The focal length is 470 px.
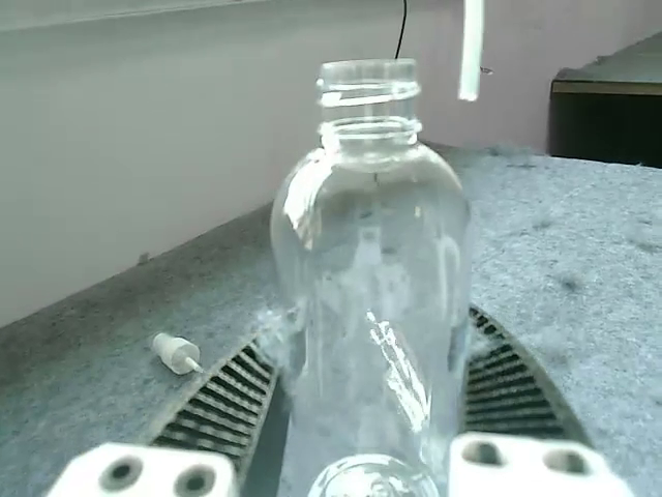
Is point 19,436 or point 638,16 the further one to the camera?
point 638,16

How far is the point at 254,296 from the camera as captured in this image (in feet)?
1.35

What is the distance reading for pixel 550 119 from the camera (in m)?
1.18

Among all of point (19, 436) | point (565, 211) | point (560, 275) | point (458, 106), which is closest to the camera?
point (19, 436)

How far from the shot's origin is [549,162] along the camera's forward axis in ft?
1.99

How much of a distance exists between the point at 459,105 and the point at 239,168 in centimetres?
49.0

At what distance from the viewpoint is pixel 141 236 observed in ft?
1.63

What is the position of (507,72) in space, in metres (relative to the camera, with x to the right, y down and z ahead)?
(0.360, -0.355, 0.953)

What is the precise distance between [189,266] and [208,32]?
0.799 ft

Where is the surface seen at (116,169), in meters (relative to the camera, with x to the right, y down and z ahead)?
(-0.211, -0.077, 0.461)

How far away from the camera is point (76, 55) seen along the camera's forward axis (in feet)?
1.34

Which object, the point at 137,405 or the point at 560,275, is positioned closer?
the point at 137,405

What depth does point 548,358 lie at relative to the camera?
0.30 meters

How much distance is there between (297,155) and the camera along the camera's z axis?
618mm

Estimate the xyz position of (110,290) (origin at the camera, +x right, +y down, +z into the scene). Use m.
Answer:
(-0.214, 0.041, 0.455)

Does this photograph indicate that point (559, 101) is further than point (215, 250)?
Yes

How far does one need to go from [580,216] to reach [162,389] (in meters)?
0.41

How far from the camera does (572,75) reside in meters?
1.14

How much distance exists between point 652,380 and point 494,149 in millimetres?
459

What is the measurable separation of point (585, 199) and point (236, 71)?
15.91 inches

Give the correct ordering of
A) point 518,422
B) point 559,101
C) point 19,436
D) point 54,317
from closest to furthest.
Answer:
point 518,422
point 19,436
point 54,317
point 559,101

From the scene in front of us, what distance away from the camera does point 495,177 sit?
1.922 ft

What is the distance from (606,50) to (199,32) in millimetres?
1282
